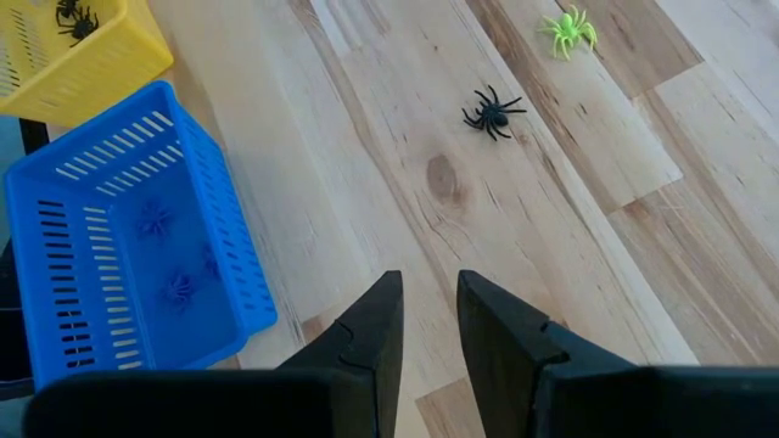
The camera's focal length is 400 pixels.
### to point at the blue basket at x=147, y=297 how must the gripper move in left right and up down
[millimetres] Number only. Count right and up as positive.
-171, -80

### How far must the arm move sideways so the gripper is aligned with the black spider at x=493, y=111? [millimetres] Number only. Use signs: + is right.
45

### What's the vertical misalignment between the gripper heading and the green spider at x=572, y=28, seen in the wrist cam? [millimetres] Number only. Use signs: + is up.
79

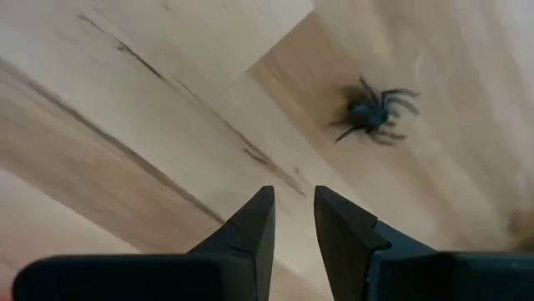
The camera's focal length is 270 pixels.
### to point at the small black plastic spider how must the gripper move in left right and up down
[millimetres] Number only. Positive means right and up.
29, 32

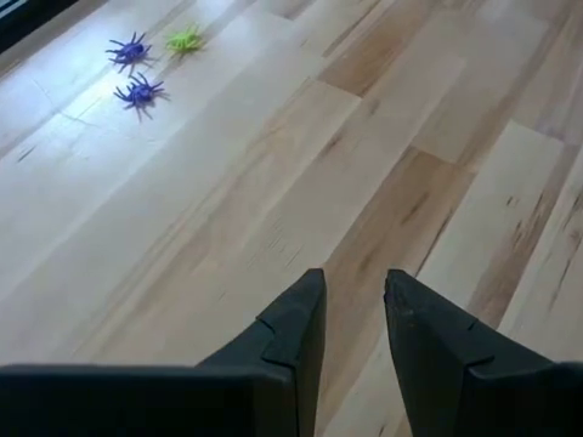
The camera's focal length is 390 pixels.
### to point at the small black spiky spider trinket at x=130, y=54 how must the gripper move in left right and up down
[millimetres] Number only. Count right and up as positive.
-159, 74

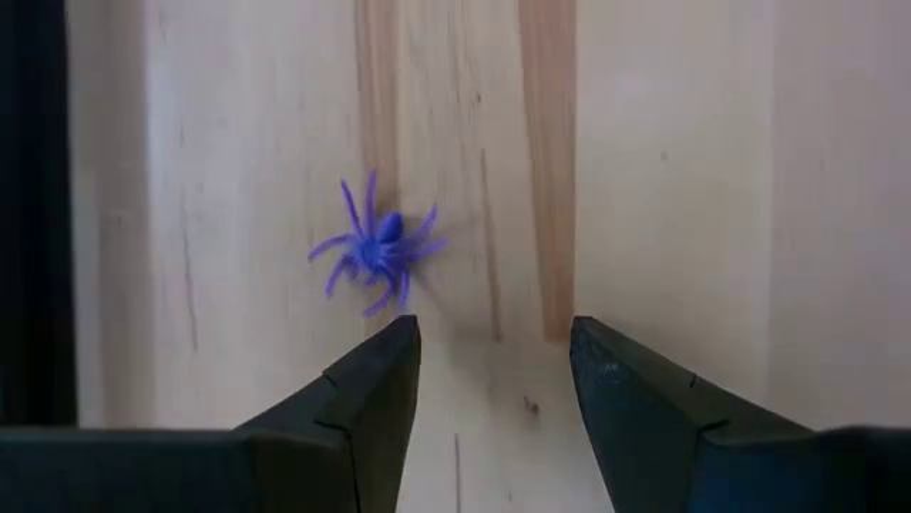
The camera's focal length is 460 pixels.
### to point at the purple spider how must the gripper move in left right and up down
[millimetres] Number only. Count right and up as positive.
-28, 19

